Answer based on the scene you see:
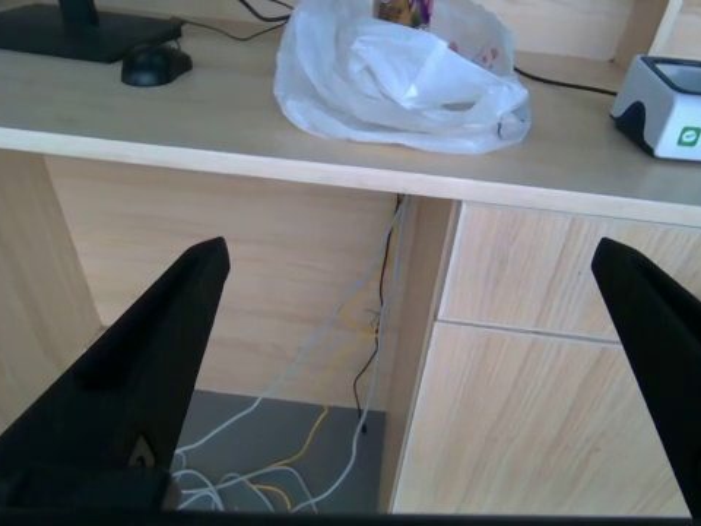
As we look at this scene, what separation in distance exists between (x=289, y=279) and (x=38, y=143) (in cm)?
66.7

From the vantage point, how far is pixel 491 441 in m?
0.555

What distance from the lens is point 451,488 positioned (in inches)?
24.39

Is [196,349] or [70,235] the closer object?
[196,349]

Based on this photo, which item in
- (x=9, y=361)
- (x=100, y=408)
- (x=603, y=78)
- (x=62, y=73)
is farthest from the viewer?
(x=9, y=361)

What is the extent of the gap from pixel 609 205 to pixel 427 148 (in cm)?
15.0

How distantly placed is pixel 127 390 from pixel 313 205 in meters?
0.842

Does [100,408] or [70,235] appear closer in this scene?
[100,408]

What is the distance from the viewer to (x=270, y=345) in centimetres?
116.7

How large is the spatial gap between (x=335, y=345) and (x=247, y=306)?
223 millimetres

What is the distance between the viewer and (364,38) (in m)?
0.296

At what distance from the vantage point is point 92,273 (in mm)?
1114

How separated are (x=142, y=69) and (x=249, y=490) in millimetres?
932

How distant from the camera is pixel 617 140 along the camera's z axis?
44.7 centimetres

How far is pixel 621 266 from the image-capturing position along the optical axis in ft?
0.377

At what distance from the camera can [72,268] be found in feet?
3.507

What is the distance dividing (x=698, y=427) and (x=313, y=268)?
0.930 m

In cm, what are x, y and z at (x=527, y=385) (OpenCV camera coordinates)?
(19.4, 13.3, 50.1)

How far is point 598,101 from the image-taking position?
53.9 cm

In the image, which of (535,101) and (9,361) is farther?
(9,361)

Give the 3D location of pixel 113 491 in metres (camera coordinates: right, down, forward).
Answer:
(-0.031, 0.030, 0.063)

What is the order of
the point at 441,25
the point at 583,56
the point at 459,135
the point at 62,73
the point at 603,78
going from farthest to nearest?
the point at 583,56 > the point at 603,78 > the point at 62,73 > the point at 441,25 > the point at 459,135

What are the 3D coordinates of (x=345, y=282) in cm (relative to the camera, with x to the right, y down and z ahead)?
(-0.7, 4.3, 100.6)
